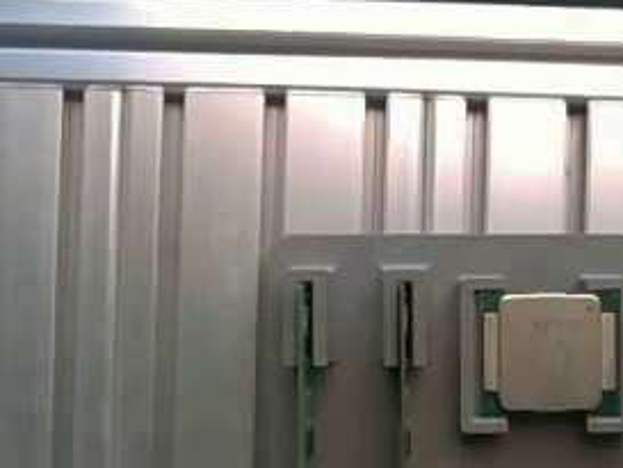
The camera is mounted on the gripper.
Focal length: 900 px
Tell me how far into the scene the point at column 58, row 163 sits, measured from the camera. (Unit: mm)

367 millimeters

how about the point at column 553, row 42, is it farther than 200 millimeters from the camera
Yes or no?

yes

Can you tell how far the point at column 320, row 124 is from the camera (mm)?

360 millimeters

